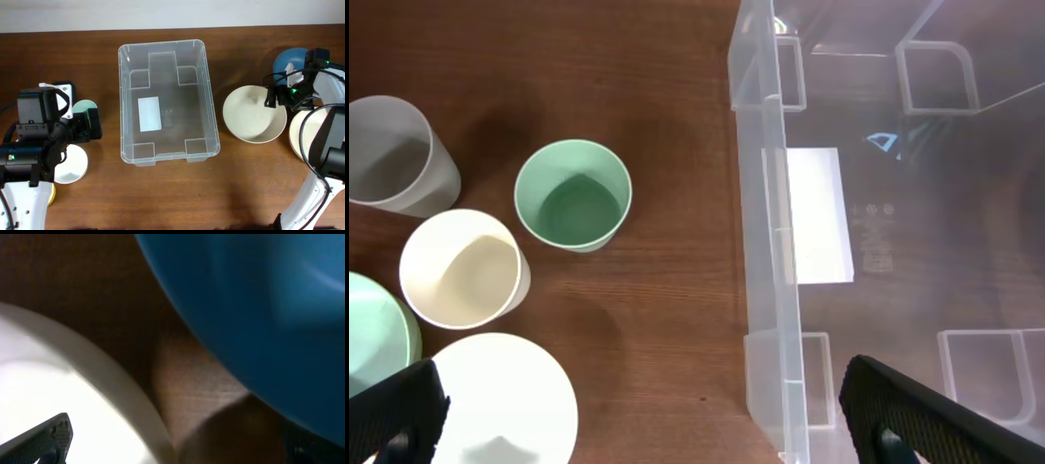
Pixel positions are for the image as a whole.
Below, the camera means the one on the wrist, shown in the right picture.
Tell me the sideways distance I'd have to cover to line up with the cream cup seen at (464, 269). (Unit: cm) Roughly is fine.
15 cm to the left.

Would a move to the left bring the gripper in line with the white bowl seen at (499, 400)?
Yes.

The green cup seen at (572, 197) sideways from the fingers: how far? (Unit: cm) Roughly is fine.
7 cm to the left.

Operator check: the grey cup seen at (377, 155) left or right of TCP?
Left.

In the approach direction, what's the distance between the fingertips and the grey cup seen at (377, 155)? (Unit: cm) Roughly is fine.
25 cm.

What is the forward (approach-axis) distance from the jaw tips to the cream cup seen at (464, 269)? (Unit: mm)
222 mm.

